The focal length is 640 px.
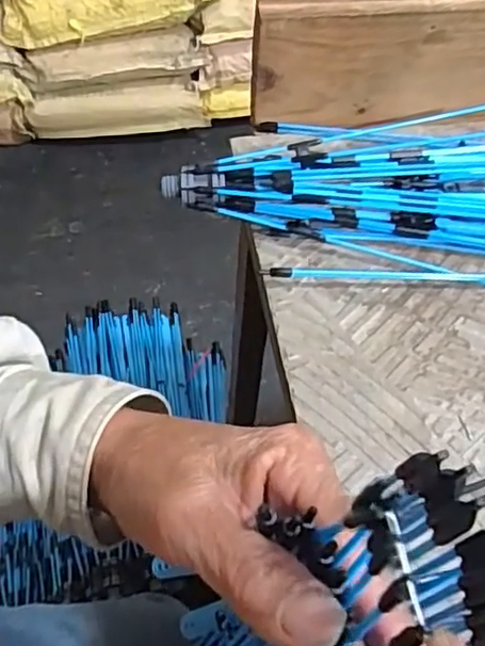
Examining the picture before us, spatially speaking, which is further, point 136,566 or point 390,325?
point 136,566

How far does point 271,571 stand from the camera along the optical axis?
0.613 feet

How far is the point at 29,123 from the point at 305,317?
1.252 meters

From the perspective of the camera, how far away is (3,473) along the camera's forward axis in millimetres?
257

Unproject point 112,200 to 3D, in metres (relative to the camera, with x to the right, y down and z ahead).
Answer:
(-0.288, -0.273, 1.377)

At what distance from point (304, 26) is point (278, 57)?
2.5 centimetres

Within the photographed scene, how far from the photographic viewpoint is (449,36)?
38.6 centimetres

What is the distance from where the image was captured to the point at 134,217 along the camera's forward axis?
135.9 cm

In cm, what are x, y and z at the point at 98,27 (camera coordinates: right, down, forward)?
(-30.1, -61.7, 124.1)

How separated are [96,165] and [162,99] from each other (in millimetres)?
227

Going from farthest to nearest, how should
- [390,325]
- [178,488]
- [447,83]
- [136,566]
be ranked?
[136,566]
[447,83]
[390,325]
[178,488]

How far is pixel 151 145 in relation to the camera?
4.817ft

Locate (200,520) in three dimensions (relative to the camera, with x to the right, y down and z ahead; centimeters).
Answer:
(-1.2, 5.6, 19.8)

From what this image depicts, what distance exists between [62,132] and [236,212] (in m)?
1.190

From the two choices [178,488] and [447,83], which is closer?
[178,488]

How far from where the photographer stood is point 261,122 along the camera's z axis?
1.409 ft

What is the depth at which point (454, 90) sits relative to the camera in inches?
17.01

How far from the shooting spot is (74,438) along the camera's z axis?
24.5cm

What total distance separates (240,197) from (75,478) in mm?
187

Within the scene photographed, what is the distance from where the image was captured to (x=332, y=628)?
171 mm

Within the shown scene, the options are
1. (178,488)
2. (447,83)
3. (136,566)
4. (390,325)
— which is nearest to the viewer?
(178,488)
